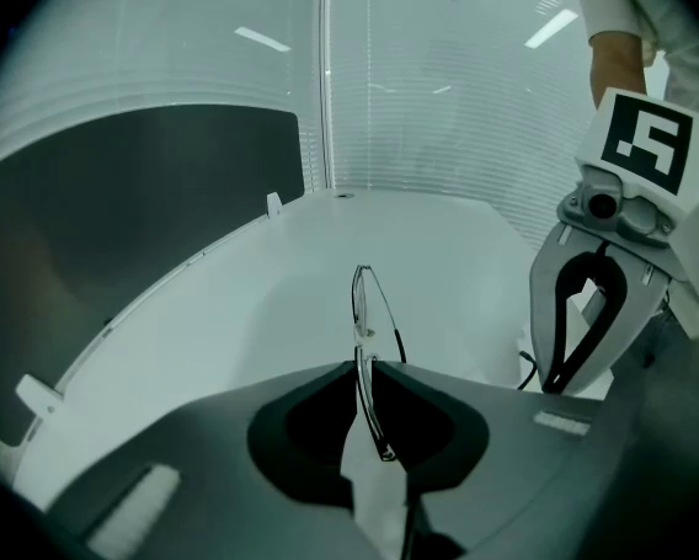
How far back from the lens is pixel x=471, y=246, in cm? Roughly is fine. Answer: 28
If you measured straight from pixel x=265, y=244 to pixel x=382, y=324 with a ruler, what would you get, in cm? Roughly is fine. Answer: 25
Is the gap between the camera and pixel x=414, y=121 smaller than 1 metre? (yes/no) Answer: yes
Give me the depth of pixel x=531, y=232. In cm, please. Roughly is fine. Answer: 52
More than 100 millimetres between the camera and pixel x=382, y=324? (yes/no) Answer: yes
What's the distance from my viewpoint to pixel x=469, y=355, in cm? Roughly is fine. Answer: 14
